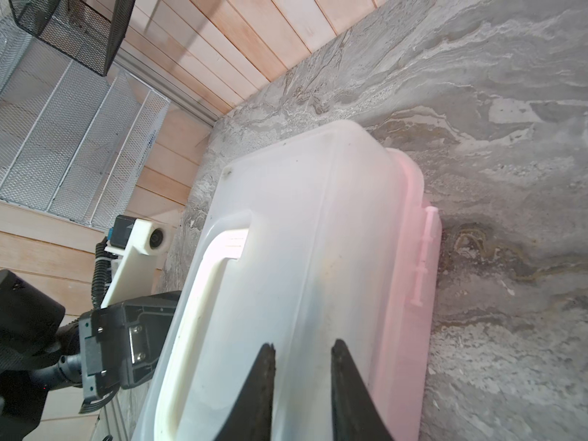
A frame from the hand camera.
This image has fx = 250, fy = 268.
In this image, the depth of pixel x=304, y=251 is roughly 11.2 centimetres.
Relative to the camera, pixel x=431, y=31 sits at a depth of 26.0 centimetres.
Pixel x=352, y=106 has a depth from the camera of 31.4 centimetres.
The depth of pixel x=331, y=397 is 8.8 centimetres.
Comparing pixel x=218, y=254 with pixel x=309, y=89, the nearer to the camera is pixel x=218, y=254.
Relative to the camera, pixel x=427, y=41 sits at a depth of 26.0 centimetres.
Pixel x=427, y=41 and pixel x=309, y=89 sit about 18.9 centimetres from each other.
